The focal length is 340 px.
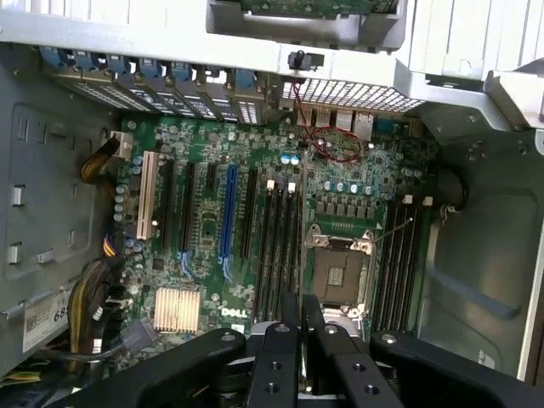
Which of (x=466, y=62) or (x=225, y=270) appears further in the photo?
(x=225, y=270)

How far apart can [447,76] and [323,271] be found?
0.212 meters

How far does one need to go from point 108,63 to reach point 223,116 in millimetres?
115

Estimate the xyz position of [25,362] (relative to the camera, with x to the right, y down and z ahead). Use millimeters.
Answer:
(-210, 132, 283)

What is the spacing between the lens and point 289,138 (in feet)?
1.098

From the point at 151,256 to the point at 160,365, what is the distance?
0.902ft

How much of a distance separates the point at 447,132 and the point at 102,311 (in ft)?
1.172

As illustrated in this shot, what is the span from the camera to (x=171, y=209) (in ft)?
1.108

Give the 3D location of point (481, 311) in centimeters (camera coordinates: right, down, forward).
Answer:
(16.4, 8.1, 25.8)

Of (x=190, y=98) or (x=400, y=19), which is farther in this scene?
(x=400, y=19)

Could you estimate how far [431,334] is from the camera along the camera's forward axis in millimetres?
327

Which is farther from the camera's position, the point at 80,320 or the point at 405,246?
the point at 405,246

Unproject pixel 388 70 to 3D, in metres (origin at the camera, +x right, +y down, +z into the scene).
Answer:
(0.066, -0.076, 0.185)

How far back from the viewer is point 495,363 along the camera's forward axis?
0.235m

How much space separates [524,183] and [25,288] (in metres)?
0.354

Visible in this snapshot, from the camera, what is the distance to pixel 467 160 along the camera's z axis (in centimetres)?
29.1

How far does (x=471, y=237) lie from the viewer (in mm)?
284

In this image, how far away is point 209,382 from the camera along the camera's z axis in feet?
0.310

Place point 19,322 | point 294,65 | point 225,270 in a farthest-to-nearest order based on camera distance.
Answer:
point 225,270, point 19,322, point 294,65

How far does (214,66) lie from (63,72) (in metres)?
0.113

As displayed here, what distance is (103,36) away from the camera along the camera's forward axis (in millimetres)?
180

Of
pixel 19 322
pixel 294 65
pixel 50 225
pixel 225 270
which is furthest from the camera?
pixel 225 270

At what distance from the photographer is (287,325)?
11.3 centimetres
